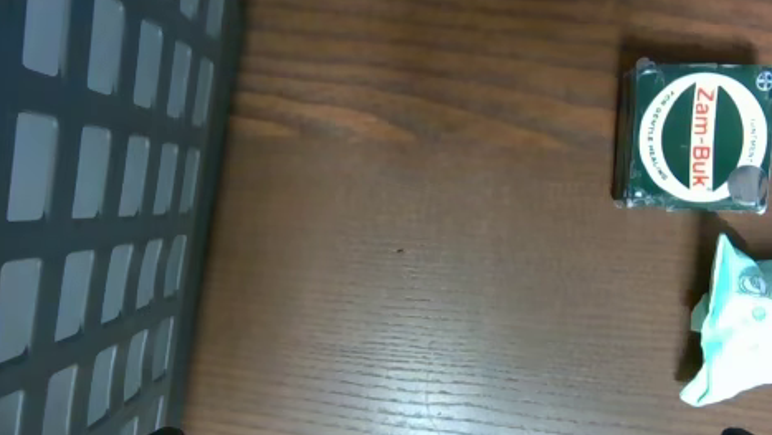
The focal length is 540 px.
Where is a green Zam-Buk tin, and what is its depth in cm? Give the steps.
Position in the image: (696, 119)
Opposite edges: (691, 207), (700, 65)
Size in pixels = sqrt((700 - 691)^2 + (207 - 65)^2) = 142 px
Actual size ≈ 6.1 cm
Depth = focal length * actual size / size in pixels = 540 * 6.1 / 142 = 23.2 cm
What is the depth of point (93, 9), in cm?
15.1
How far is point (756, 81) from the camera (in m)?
0.23
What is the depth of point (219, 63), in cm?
24.8
